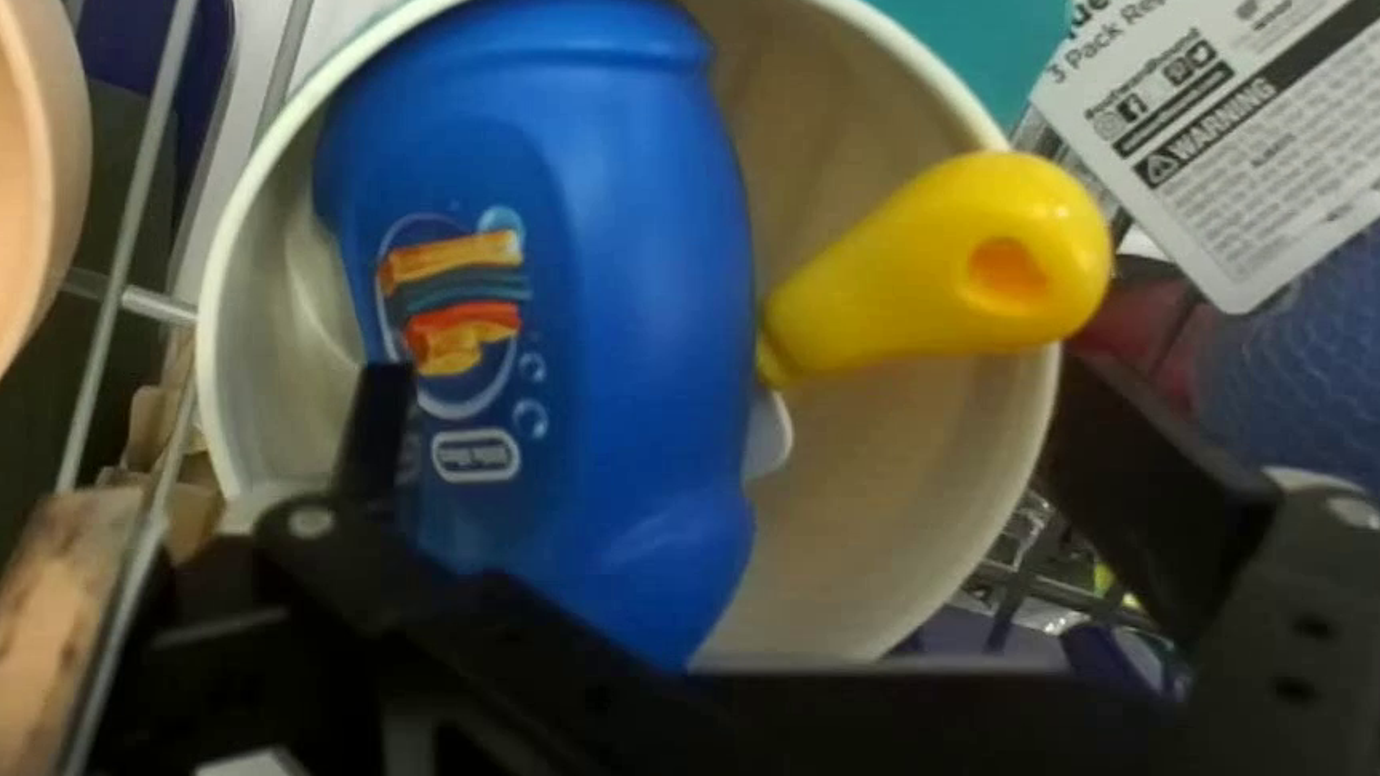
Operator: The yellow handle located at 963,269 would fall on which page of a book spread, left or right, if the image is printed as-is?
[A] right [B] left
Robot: A
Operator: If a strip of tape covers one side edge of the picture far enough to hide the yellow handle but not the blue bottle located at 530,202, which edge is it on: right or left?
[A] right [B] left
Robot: A
